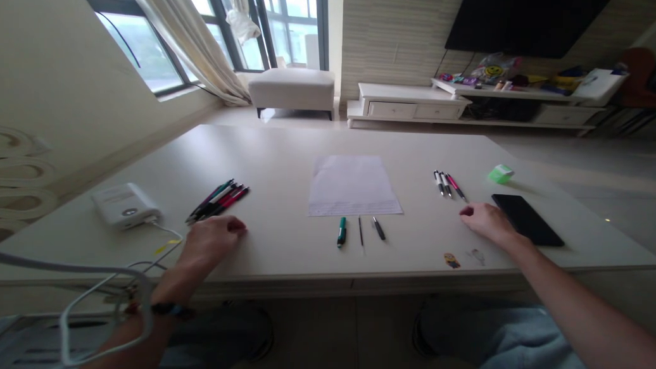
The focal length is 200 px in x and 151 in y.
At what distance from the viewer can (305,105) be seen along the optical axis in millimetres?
1674

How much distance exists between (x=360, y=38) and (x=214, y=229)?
206.1 cm

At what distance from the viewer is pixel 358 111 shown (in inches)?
64.64

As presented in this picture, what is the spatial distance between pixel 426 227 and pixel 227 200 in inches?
17.31

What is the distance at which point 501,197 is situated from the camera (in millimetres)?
458

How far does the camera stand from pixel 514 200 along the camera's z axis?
0.447 metres

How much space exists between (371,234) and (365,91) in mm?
1623

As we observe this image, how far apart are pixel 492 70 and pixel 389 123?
3.426 ft

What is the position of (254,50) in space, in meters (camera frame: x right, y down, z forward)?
(-0.778, -1.905, 2.121)

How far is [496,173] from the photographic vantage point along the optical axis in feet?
1.674

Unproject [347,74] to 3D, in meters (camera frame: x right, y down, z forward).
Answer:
(0.181, -1.336, 1.716)

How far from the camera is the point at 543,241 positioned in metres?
0.363

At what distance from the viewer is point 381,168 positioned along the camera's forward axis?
589 millimetres

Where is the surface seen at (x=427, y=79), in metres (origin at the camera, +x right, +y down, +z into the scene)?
(0.962, -1.348, 1.708)

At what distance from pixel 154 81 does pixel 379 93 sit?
1.562 metres

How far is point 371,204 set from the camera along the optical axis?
47.2 cm

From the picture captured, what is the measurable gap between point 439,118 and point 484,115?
471mm

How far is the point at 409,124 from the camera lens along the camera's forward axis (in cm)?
175.4
